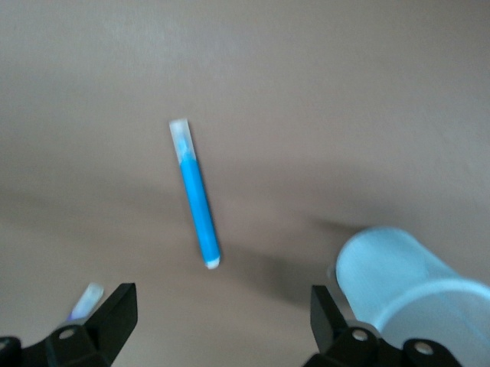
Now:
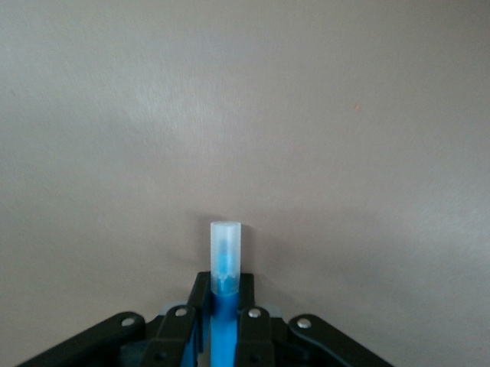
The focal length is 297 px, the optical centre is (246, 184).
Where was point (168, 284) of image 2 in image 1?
[141, 153]
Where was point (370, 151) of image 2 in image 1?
[264, 49]
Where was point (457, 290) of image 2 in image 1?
[325, 140]
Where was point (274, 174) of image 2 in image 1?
[201, 71]
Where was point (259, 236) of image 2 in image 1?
[196, 115]
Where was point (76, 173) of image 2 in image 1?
[68, 83]
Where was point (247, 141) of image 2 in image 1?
[181, 49]
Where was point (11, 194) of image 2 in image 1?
[27, 102]
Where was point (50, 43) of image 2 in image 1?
out of view
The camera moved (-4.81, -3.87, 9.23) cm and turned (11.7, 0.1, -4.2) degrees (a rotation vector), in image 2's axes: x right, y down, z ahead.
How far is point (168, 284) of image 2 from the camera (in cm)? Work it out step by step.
Match in image 1: (141, 153)
Lens distortion: small
With the camera's turn undone = (141, 153) rotated by (-11.7, -0.1, 4.2) degrees = (141, 206)
Shift in y = 206 − 284 = -78 px
Pixels from centre = 206 − 184 = 22 px
Depth = (focal length × move down − pixels from centre × move ahead) / shift = (297 × (-3.87) − 22 × 9.23) / (-78) = (-1149.39 − 203.06) / (-78) = -1352.45 / (-78) = 17.3 cm
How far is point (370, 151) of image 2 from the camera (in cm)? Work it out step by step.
Match in image 1: (264, 49)
Lens distortion: small
With the camera's turn undone = (264, 49) rotated by (-11.7, -0.1, 4.2) degrees = (269, 118)
Shift in x = 269 − 370 = -101 px
Pixels from centre = 269 − 246 = 23 px
Depth = (focal length × move right − pixels from centre × move ahead) / shift = (297 × (-4.81) − 23 × 9.23) / (-101) = (-1428.57 − 212.29) / (-101) = -1640.86 / (-101) = 16.2 cm
